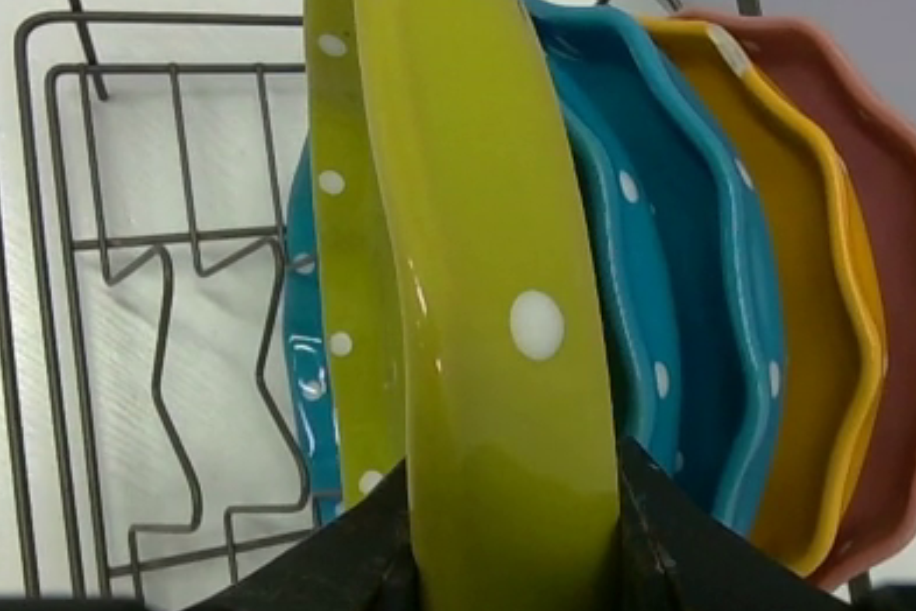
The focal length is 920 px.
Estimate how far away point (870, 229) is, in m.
0.238
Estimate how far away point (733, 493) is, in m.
0.202
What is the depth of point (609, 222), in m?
0.190
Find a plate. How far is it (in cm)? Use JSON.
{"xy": [823, 255], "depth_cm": 22.3}
